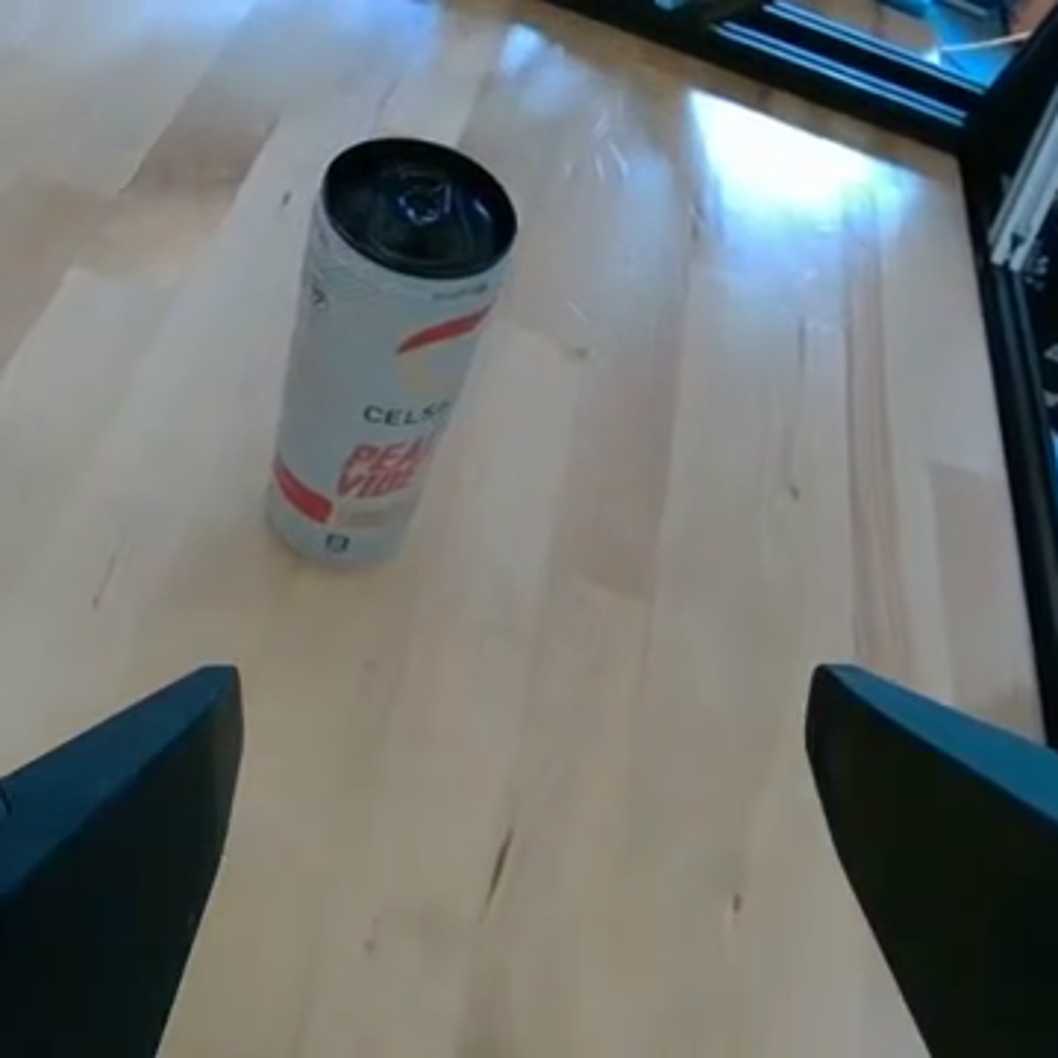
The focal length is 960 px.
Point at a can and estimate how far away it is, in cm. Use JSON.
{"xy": [409, 218], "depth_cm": 25.6}
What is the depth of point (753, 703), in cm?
38.7
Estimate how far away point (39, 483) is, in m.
0.36
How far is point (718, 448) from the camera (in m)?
0.46
